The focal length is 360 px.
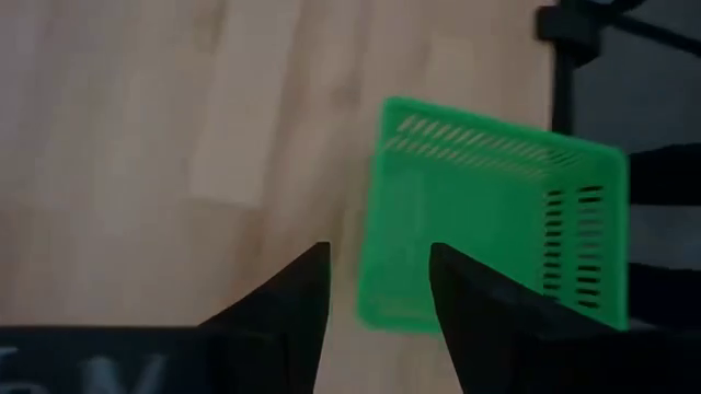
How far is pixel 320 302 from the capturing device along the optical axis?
0.281 feet

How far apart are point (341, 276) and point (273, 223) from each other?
5.3cm

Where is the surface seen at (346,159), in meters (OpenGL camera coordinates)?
(-0.004, 0.026, -0.229)

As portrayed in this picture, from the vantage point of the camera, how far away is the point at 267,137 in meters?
0.22

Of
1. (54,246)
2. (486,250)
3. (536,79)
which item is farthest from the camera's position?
(536,79)

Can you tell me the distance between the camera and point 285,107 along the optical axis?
224 mm

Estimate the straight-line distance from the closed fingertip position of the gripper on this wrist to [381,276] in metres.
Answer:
0.12

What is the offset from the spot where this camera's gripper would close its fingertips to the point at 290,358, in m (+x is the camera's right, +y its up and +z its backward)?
(-0.021, -0.008, 0.049)

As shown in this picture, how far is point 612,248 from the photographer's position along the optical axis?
0.20 meters

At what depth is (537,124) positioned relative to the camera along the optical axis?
0.27 meters

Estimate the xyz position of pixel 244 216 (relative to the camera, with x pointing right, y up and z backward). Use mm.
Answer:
(-64, -9, -211)

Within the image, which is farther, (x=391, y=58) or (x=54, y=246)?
(x=391, y=58)

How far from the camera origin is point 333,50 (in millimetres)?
235

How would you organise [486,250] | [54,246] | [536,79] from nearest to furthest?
[54,246]
[486,250]
[536,79]

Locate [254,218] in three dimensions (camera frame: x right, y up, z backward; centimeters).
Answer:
(-5.9, -1.1, -21.2)

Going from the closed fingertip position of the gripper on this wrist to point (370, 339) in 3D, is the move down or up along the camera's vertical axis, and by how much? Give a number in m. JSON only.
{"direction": "down", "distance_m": 0.067}

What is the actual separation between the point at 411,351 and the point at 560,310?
0.17 meters

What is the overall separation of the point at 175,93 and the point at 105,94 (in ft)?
0.12

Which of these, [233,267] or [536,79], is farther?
[536,79]

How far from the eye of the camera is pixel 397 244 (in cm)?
22.6

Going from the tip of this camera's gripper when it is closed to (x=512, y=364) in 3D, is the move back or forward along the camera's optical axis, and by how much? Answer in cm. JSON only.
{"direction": "back", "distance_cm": 4.6}

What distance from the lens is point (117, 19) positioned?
20.8 centimetres

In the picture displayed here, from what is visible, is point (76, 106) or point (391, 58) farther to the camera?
point (391, 58)

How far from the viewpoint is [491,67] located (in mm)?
262

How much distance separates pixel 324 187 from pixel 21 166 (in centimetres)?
16.4

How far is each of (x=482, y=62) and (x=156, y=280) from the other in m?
0.26

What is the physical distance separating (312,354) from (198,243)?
5.77 inches
